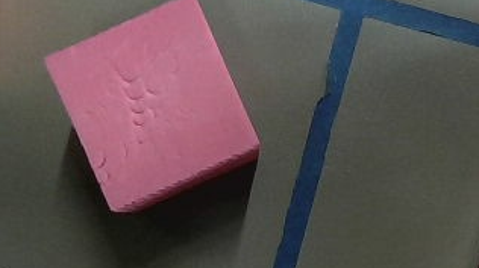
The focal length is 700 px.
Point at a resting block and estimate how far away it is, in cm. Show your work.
Location: (149, 93)
Opposite edges: (119, 26), (190, 186)
Apparent size = sqrt((190 - 119)^2 + (186 - 26)^2) = 175 px
True size ≈ 6.1 cm
Depth = focal length * true size / apparent size = 700 * 6.1 / 175 = 24.4 cm
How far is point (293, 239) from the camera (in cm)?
30.2
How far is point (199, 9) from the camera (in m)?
0.243
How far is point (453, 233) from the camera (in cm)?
30.4
